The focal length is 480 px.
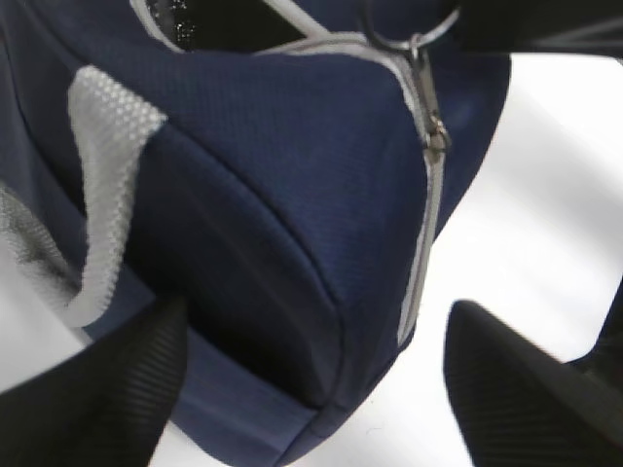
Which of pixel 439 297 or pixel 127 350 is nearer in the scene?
pixel 127 350

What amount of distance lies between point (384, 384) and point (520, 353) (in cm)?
23.4

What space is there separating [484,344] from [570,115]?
473mm

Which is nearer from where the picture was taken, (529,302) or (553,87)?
(529,302)

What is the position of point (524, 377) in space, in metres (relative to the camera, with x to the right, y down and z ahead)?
(0.037, 0.028, 0.084)

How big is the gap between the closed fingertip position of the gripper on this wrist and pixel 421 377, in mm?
225

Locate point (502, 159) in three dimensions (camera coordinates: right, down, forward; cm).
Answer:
(17.2, -5.2, 43.5)

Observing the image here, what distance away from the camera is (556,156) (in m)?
0.458

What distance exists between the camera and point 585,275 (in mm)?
404

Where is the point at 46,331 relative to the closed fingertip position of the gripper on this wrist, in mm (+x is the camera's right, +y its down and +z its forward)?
(-148, 31, 145)

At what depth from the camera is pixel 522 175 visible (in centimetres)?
43.3

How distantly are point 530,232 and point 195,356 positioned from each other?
0.343m

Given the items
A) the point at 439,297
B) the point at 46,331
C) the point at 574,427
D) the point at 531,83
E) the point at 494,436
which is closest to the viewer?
the point at 574,427

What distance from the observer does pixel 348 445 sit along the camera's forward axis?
288 millimetres

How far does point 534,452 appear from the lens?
7.9 centimetres

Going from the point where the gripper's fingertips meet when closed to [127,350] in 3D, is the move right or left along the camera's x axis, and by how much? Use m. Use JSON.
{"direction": "left", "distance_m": 0.036}

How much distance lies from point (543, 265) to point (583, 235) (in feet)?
0.198

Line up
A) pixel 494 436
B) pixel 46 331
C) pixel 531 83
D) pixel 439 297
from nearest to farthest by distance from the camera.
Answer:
pixel 494 436
pixel 46 331
pixel 439 297
pixel 531 83

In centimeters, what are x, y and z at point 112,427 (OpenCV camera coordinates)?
(-3.3, 3.4, 7.9)

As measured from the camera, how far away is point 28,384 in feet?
0.245

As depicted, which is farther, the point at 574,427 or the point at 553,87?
the point at 553,87

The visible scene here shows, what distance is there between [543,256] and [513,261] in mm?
32

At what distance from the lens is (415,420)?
1.006ft

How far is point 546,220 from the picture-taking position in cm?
41.8

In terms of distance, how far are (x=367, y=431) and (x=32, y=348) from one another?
0.646ft

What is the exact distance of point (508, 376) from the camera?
0.292 feet

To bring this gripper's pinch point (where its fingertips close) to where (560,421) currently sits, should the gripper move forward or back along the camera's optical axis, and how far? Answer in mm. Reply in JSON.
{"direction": "back", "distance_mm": 49}
